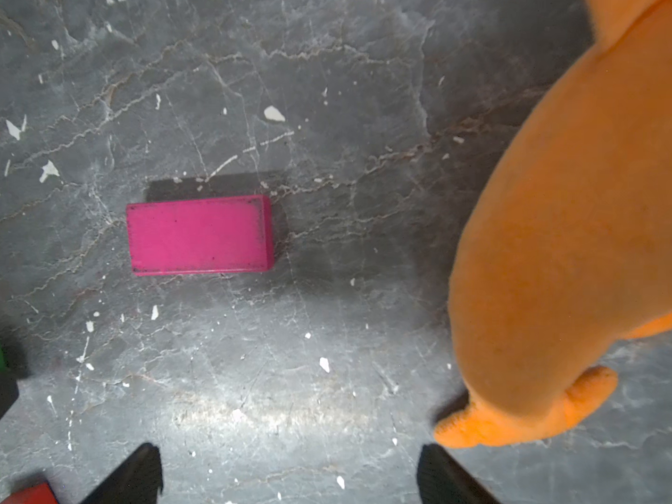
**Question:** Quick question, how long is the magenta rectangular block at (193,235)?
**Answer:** About 0.061 m

